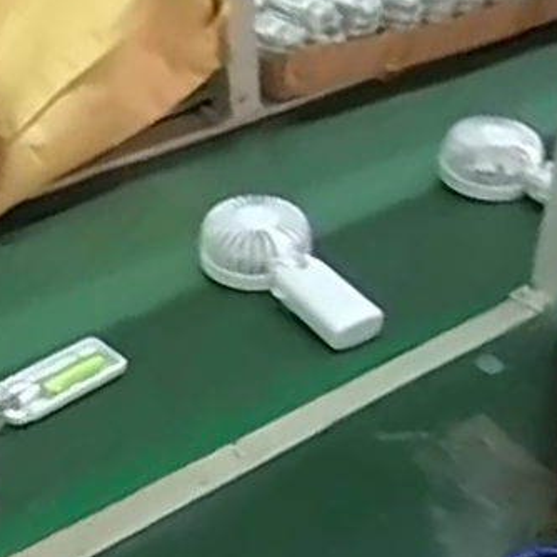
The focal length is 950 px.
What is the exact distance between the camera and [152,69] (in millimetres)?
926

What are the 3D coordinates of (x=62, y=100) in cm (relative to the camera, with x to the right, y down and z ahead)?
(-19.5, -15.8, 87.0)

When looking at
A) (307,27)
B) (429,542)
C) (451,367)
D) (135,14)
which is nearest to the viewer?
(429,542)

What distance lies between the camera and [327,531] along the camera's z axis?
51.6 centimetres

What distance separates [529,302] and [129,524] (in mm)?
355

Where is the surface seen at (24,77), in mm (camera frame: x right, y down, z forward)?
(-241, -187, 911)

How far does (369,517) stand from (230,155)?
52.3 cm

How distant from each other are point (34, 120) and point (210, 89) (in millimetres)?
209

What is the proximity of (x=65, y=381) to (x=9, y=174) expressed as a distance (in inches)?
10.75

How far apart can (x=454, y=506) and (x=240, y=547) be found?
0.133 m

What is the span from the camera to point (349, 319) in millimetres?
698

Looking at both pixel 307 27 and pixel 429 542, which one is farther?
pixel 307 27

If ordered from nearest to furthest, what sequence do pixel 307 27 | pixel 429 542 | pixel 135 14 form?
pixel 429 542
pixel 135 14
pixel 307 27

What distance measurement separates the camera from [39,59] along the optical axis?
911mm

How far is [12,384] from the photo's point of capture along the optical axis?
25.48 inches

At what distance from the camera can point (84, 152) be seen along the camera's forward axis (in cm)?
90.0

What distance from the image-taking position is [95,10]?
0.897m

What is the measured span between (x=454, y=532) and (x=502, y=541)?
0.088 ft

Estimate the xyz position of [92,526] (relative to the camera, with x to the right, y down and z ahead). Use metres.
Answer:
(-0.110, 0.146, 0.540)

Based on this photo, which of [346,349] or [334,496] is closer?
[334,496]

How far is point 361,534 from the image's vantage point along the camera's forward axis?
0.518m

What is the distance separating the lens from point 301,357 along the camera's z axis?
0.708m

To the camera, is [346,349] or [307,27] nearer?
[346,349]
